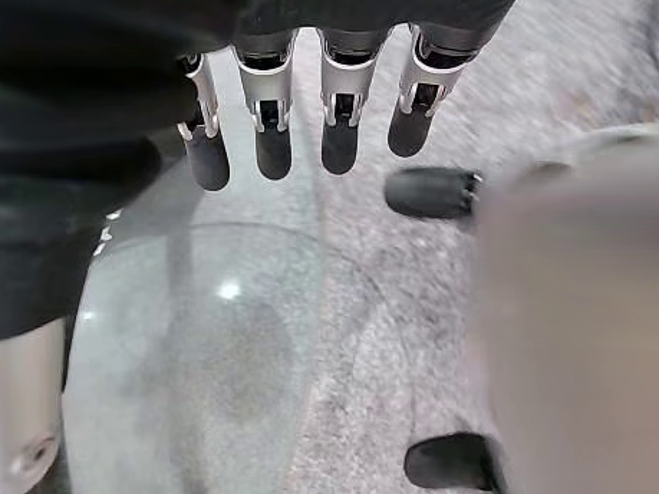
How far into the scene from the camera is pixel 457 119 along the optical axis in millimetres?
619

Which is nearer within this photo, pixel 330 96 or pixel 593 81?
pixel 330 96

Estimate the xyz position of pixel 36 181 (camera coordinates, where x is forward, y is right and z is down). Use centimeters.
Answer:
(5.0, -3.4, -0.7)

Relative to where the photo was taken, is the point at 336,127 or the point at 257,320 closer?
the point at 336,127

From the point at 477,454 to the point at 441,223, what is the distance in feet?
0.98

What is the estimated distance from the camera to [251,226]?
25.90 inches

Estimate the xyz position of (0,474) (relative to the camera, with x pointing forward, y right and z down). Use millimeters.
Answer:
(66, -51, 36)

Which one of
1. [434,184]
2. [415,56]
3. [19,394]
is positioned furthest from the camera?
[434,184]

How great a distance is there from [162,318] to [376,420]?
14.04 inches

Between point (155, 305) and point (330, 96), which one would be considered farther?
point (155, 305)

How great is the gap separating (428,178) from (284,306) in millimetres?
265

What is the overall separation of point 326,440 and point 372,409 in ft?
0.28

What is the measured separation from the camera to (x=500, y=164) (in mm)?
616

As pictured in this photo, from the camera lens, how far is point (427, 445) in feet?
2.04

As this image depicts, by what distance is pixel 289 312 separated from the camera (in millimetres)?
656

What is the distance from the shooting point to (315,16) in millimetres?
88

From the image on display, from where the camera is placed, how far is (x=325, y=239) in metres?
0.64

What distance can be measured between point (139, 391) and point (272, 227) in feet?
1.13

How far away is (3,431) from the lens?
63 mm

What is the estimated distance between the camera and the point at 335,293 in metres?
0.64

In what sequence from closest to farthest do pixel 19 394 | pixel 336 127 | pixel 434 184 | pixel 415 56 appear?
pixel 19 394 → pixel 415 56 → pixel 336 127 → pixel 434 184

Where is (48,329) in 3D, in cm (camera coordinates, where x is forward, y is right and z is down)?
(6.2, -4.0, 1.2)

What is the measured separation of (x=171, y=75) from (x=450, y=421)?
0.65m
